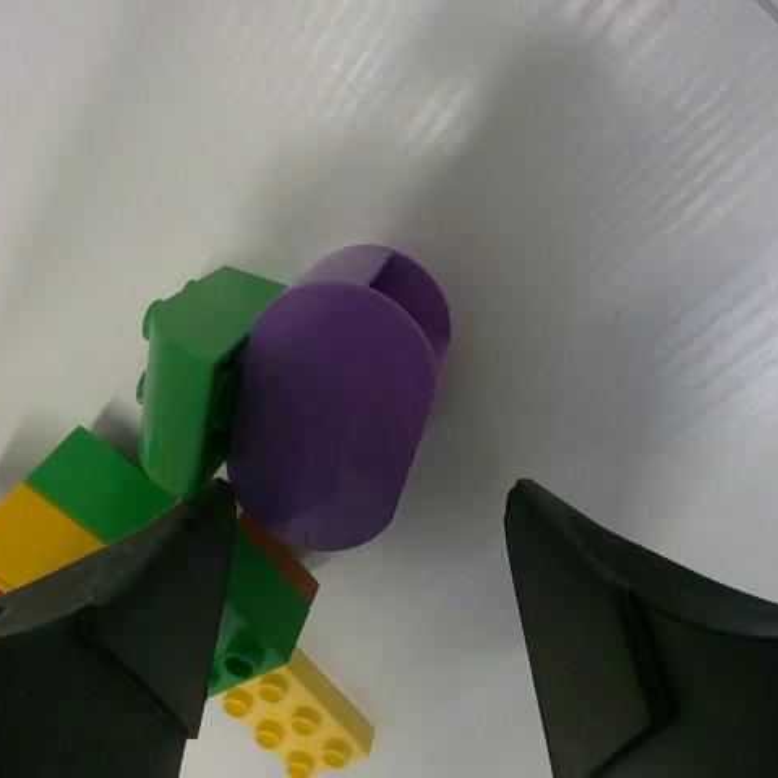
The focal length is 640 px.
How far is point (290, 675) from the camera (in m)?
0.192
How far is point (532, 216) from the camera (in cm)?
13.3
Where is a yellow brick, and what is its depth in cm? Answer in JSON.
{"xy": [302, 720], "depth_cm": 19.3}
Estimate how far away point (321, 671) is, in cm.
20.3
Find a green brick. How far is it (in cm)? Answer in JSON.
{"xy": [86, 478], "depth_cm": 15.8}
